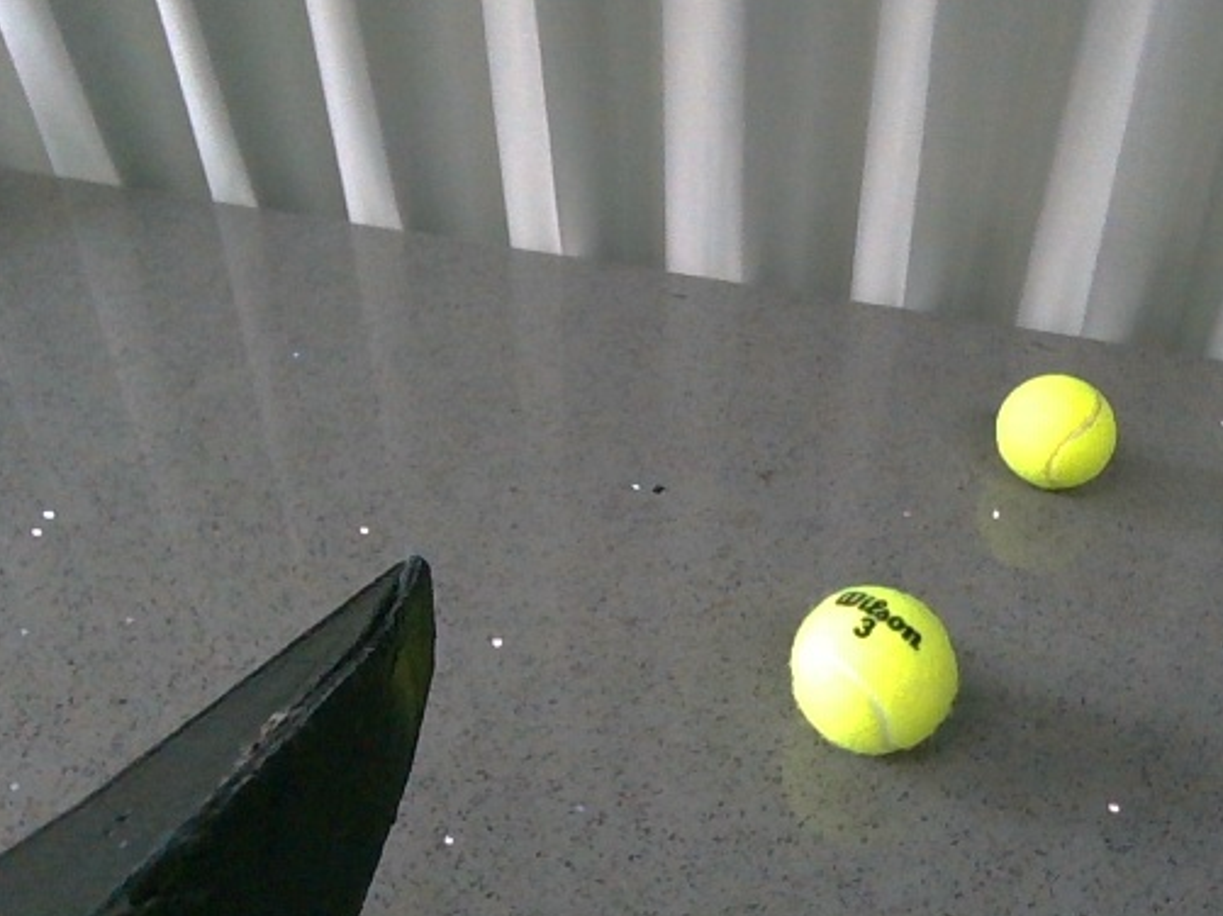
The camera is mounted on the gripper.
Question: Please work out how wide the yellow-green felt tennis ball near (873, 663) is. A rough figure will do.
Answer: roughly 7 cm

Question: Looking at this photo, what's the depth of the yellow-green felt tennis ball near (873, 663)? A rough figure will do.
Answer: roughly 38 cm

